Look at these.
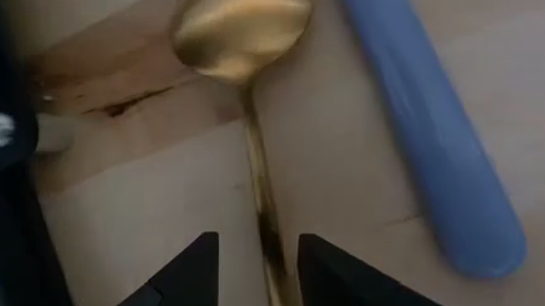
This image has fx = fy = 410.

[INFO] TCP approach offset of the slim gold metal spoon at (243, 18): 2.2cm
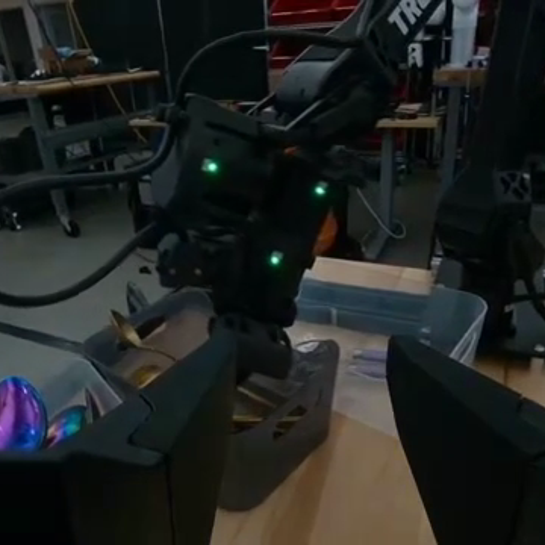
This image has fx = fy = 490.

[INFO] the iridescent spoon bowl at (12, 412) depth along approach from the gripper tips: 20.7cm
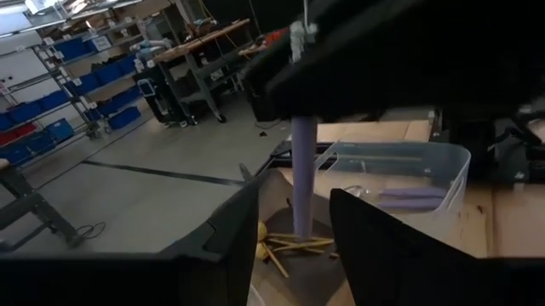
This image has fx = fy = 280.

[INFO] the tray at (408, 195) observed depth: 41.6cm
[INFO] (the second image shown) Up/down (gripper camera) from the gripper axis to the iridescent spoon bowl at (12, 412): Down
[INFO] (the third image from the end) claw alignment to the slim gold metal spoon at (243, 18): Left 0.6cm; up 6.0cm
